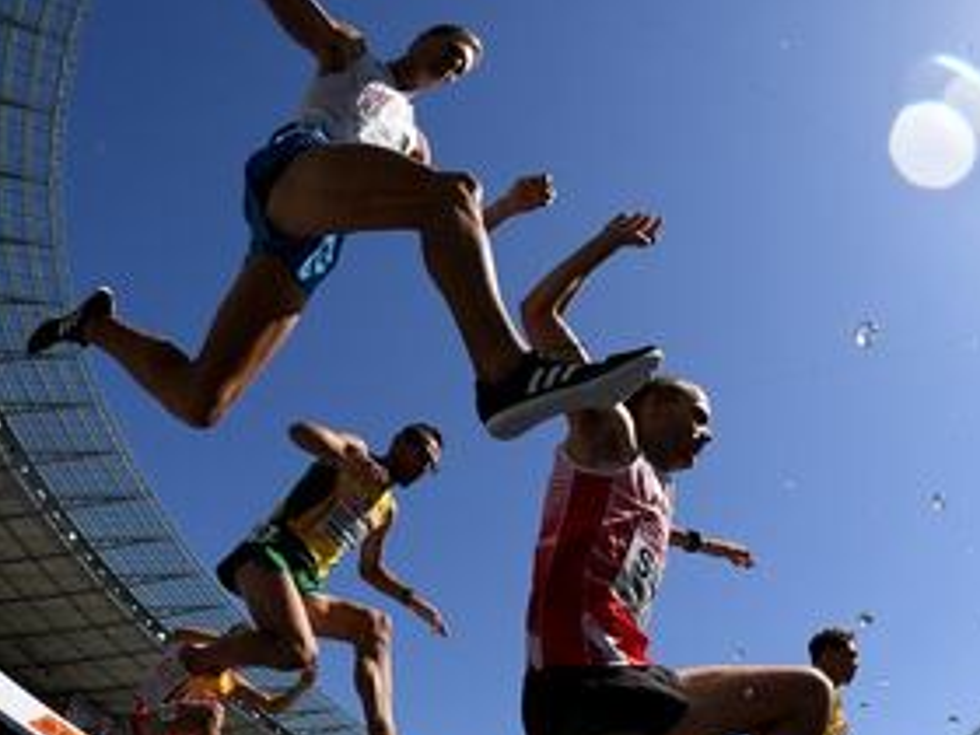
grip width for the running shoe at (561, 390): 0.09 meters
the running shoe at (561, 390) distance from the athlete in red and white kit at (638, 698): 0.60 meters
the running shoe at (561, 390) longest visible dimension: 0.30 meters
